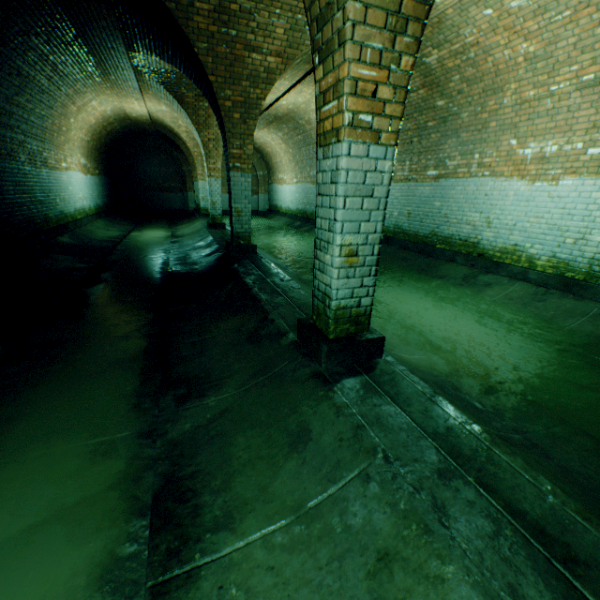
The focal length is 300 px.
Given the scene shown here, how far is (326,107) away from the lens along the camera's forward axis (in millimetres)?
2258

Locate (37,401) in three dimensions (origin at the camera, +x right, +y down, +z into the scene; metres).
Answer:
(-2.46, 0.95, 2.81)

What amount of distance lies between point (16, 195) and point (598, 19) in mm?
11000

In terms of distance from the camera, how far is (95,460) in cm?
223

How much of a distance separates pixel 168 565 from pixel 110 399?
1818 mm

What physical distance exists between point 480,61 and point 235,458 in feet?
24.4

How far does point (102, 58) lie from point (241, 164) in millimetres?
4427

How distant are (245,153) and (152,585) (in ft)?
22.1

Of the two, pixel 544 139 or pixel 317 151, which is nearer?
pixel 317 151

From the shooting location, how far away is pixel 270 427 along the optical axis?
2273 mm

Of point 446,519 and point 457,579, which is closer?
point 457,579

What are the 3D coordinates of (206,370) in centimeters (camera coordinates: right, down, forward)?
(-97, 73, 311)

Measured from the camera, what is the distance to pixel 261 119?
12.6m

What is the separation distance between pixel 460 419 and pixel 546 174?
216 inches

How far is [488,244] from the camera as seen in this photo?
6445mm

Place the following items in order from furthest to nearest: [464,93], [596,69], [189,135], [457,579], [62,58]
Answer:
[189,135] > [62,58] > [464,93] > [596,69] > [457,579]

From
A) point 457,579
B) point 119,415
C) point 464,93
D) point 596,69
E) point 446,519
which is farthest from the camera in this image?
point 464,93

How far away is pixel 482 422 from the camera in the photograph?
2.25m

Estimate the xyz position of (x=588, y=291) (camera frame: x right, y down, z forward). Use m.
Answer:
(4.65, -0.14, 4.84)

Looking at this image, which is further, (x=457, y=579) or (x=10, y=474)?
(x=10, y=474)

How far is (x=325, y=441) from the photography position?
2002mm

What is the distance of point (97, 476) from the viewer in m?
2.11

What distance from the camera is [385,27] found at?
75.6 inches
